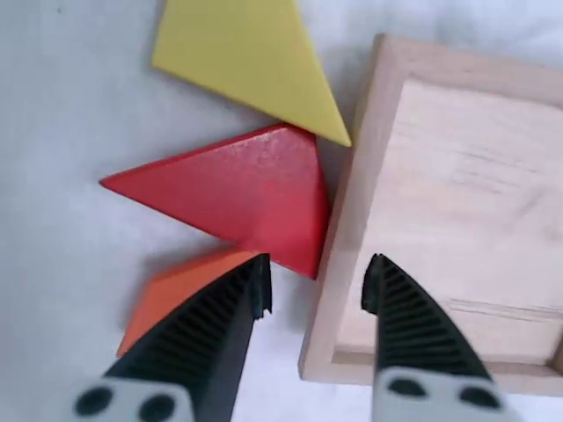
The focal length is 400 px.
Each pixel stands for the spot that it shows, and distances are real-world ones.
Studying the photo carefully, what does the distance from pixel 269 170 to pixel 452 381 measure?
0.08 metres

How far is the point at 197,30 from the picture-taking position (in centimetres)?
12.0

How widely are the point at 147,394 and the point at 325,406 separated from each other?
0.404 ft

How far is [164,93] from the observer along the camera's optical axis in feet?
0.44

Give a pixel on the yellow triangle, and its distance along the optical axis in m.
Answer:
[241,56], 0.121 m

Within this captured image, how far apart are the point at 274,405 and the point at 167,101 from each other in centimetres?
13.4

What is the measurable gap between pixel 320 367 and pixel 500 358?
3.16 inches

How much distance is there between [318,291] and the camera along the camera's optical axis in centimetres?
14.8

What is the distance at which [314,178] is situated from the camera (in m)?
0.14

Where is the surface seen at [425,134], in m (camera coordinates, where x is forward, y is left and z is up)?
(0.140, -0.048, 0.027)

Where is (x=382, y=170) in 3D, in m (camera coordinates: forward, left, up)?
(0.144, -0.033, 0.015)

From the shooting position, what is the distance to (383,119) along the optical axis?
129 mm

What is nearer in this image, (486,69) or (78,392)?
(78,392)

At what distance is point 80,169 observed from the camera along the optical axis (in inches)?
5.61

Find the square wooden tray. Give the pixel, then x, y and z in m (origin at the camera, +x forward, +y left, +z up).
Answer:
[352,201], at (0.136, -0.021, 0.003)

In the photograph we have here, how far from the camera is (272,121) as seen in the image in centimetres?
13.8

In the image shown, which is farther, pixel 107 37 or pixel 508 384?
pixel 508 384

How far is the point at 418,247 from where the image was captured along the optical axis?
15.4cm

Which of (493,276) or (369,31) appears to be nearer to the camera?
(369,31)
